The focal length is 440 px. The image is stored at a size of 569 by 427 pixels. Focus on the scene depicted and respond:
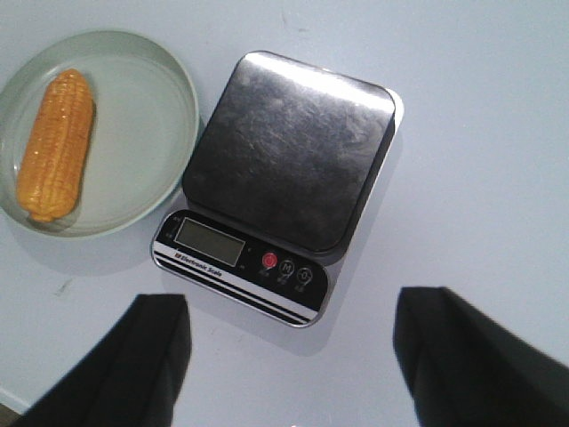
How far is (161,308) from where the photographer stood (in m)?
0.11

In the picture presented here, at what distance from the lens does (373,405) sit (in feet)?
1.05

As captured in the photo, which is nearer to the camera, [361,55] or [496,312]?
[496,312]

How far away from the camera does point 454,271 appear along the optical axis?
0.34m

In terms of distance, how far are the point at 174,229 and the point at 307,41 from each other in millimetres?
210

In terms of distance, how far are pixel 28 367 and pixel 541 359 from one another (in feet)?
1.30

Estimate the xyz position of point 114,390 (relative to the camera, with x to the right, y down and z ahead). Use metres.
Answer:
(-0.032, 0.036, 0.084)

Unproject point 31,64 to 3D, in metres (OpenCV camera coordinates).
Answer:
(-0.231, -0.128, 0.408)

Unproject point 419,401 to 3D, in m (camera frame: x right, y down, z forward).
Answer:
(0.029, 0.042, 0.094)

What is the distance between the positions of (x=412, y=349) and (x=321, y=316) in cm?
22.7

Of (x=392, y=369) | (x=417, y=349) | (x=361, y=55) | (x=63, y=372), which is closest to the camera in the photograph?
(x=417, y=349)

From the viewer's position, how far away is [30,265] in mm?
385

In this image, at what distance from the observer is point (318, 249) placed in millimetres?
318

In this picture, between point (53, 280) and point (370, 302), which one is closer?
point (370, 302)

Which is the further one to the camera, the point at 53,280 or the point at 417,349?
the point at 53,280

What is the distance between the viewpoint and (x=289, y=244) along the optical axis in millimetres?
326

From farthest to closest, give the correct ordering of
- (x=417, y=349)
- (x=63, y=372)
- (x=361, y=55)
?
(x=361, y=55) → (x=63, y=372) → (x=417, y=349)

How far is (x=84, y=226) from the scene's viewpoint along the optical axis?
0.38 meters

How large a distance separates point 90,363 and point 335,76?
303 millimetres

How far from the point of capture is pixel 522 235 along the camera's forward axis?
34.0 cm

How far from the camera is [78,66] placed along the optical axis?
0.42m

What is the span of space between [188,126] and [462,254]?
24.9 centimetres

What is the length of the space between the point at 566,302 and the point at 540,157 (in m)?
0.11
